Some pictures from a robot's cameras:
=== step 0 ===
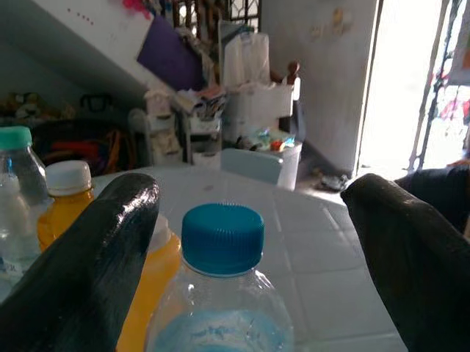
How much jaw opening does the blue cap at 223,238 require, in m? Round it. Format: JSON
{"answer_m": 0.03}

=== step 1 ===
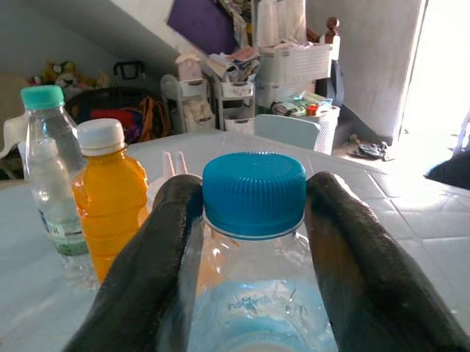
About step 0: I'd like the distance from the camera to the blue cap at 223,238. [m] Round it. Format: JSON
{"answer_m": 0.10}

